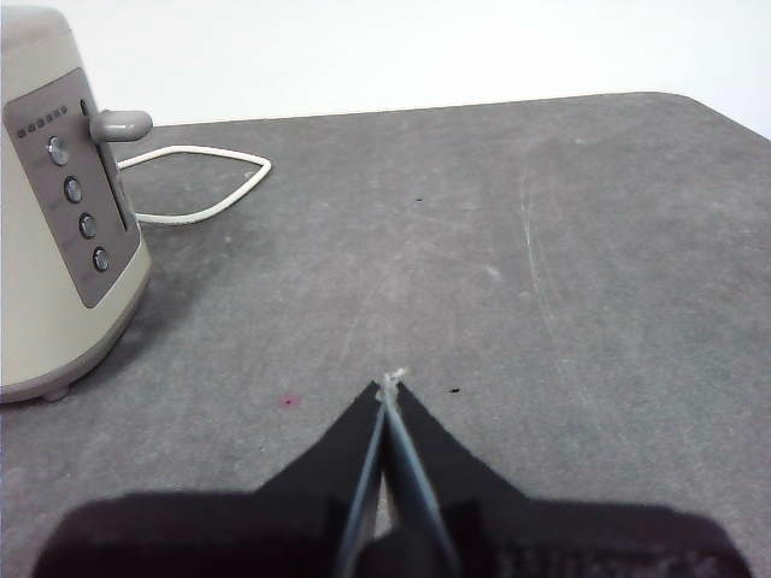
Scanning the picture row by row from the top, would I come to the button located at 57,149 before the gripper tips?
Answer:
Yes.
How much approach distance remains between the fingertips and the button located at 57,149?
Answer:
162 mm.
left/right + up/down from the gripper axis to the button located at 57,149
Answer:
Left 167 mm / up 38 mm.
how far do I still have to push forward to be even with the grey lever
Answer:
191 mm.
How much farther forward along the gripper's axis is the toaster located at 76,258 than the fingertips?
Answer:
155 mm.
